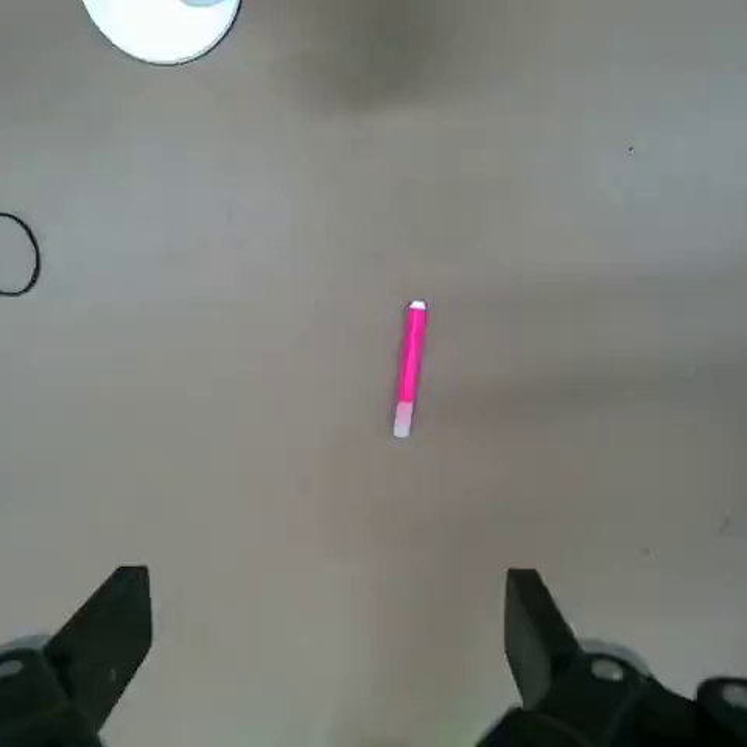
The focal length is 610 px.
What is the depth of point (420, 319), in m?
0.567
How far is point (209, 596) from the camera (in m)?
0.634
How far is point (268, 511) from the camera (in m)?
0.615
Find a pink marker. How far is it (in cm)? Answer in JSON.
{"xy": [417, 310], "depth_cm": 56.6}
